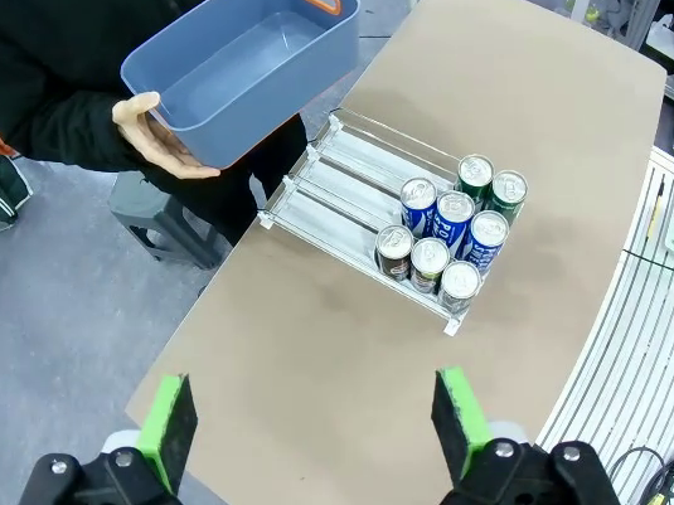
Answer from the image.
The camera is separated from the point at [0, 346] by 175 cm.
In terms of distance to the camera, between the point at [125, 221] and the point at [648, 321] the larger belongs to the point at [125, 221].
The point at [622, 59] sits 80 cm from the camera.
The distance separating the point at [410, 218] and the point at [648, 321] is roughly 56 cm.
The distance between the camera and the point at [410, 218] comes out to 64 cm.
